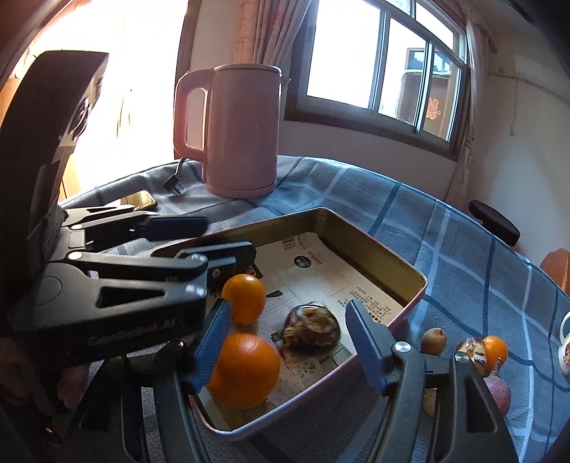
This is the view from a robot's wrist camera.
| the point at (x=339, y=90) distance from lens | 103.3 cm |
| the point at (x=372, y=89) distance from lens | 106.1 cm |
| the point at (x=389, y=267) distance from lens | 19.7 cm |
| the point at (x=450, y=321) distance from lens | 17.7 cm |
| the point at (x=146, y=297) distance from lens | 6.2 cm |
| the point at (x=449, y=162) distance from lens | 154.5 cm |
